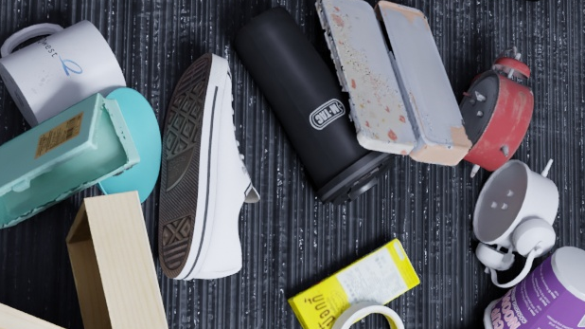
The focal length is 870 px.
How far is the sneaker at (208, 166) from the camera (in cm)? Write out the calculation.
Opposite edges: (208, 54), (208, 279)
Physical size across the view ≈ 24.3 cm
Apparent size = 279 - 54 = 225 px
Distance = focal length * physical size / apparent size = 870 * 24.3 / 225 = 94.0 cm
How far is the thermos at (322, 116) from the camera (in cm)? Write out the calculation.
Opposite edges: (248, 22), (365, 191)
Physical size across the view ≈ 23.0 cm
Apparent size = sqrt((365 - 248)^2 + (191 - 22)^2) = 206 px
Distance = focal length * physical size / apparent size = 870 * 23.0 / 206 = 97.1 cm
